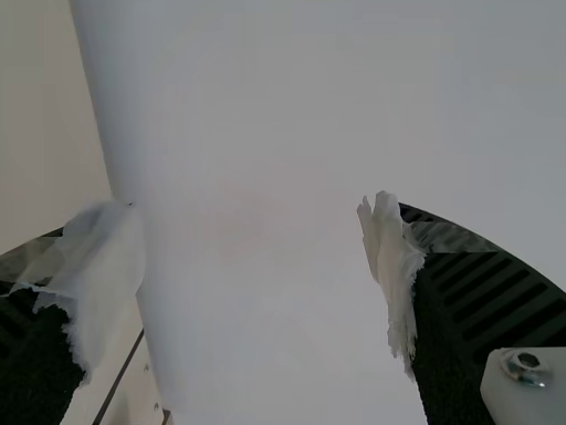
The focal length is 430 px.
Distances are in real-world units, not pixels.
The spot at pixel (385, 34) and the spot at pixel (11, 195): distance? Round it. 42 centimeters
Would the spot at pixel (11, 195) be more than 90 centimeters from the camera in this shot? no
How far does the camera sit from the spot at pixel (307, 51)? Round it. 50 centimeters
